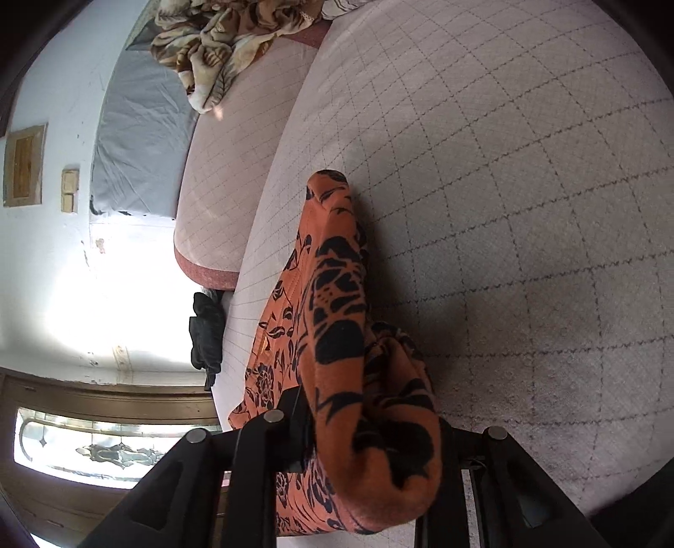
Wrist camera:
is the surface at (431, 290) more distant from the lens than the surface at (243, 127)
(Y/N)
N
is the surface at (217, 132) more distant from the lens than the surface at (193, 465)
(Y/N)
Y
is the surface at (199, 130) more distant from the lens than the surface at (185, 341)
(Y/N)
N
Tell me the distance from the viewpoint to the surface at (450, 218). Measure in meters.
0.135
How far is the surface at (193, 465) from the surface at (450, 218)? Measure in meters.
0.162
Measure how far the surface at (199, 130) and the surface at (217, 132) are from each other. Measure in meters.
0.075
